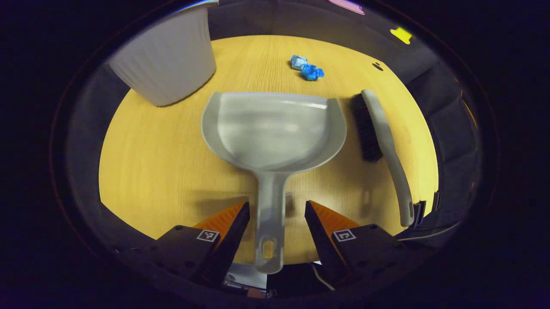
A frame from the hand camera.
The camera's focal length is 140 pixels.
From where the picture was taken, point (322, 94) is about 20.8 cm away.
The camera is separated from point (191, 211) by 14.9 cm.
Of point (282, 175) and point (202, 233), nearest the camera position is point (202, 233).
Relative to the camera, point (331, 240) sits at a depth of 6.7 cm.
Point (331, 240) and point (174, 230) sit about 10.6 cm from each other.
Seen from the camera, point (174, 230) lies at a depth of 6.4 cm.
Point (230, 244) and point (202, 233) are 2.5 cm apart.
The estimated depth of point (230, 244) from the camera is 7.9 cm.
